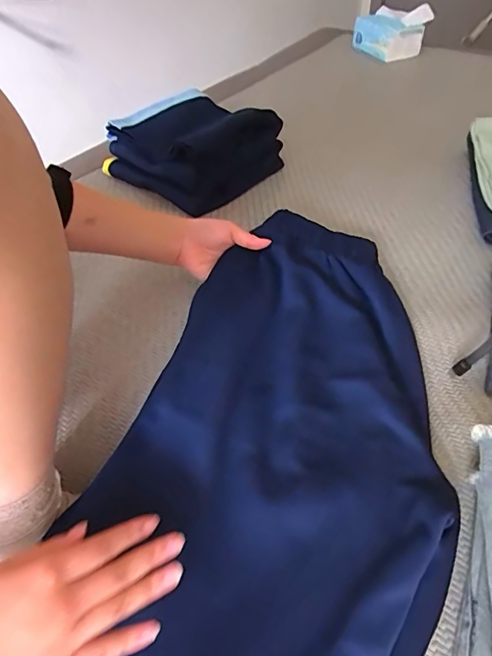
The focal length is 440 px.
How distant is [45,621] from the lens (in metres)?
0.270

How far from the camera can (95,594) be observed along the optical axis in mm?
290

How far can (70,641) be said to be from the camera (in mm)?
277

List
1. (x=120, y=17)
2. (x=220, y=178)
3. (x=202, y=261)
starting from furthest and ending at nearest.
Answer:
(x=120, y=17) > (x=220, y=178) > (x=202, y=261)

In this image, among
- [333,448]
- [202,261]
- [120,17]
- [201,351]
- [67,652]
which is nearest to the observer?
[67,652]

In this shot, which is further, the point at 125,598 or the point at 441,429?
the point at 441,429

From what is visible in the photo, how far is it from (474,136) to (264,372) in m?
0.532

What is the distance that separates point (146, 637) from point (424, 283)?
0.464m

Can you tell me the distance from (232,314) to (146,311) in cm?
12.6

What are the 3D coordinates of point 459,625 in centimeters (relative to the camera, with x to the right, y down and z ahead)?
(15.1, 20.9, 31.2)

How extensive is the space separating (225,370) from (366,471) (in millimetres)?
166

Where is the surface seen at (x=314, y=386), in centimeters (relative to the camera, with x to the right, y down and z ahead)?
(6.9, 5.8, 44.1)

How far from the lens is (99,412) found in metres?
0.473

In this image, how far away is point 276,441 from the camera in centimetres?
41.5

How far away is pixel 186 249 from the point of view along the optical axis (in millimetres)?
524

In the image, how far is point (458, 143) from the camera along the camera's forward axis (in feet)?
3.617

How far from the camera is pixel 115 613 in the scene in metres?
0.293

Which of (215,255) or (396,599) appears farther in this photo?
(215,255)

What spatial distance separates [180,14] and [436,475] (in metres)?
1.677

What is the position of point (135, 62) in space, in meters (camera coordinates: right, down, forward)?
(-0.406, -0.974, 1.627)

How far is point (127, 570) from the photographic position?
1.005 feet

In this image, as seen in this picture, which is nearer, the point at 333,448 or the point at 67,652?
the point at 67,652
